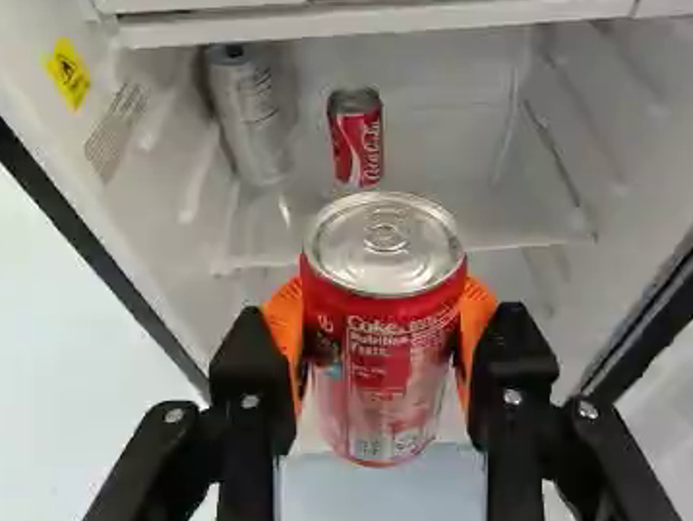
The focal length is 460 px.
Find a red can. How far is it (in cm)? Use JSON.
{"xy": [388, 248], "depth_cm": 14.0}
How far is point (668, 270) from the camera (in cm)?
37.6
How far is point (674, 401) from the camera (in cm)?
30.8
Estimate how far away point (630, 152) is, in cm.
40.2
